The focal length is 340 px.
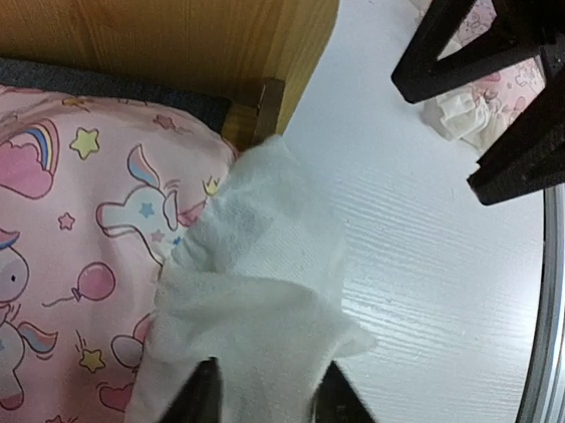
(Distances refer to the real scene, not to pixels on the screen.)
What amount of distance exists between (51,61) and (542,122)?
0.232 meters

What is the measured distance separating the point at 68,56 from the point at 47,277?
0.425ft

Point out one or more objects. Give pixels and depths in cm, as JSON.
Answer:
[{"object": "pillow", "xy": [461, 112], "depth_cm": 29.1}]

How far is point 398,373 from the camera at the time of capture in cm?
23.8

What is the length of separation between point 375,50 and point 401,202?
0.164m

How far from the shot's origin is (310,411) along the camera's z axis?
8.2 centimetres

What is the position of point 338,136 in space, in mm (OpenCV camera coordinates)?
(47, -62, 278)

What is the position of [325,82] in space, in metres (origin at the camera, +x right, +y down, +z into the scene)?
(0.039, -0.115, 0.291)

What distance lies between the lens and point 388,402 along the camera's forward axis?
22.9 centimetres

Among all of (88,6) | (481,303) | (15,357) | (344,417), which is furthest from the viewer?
(481,303)

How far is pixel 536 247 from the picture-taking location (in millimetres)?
306

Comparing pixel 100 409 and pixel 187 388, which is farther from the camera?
pixel 100 409

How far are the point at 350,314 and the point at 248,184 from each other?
6.03 inches

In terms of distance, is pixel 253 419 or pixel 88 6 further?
pixel 88 6

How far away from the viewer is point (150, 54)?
0.153 m

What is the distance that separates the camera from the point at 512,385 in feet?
0.845

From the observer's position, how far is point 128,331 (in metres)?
0.107

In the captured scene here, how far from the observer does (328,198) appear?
26.1 cm
